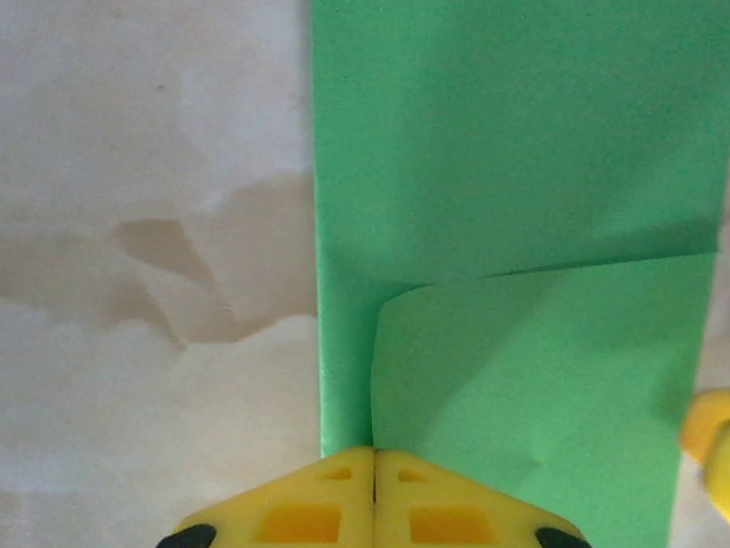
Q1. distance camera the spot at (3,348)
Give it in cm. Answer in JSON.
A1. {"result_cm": 7.3}

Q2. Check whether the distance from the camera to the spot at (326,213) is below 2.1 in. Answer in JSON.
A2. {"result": false}

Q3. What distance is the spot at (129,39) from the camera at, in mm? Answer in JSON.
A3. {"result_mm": 71}

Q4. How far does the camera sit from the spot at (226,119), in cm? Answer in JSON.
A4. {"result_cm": 7.7}

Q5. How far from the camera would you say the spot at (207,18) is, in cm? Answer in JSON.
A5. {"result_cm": 7.3}

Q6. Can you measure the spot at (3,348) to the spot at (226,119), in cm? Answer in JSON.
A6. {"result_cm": 4.6}

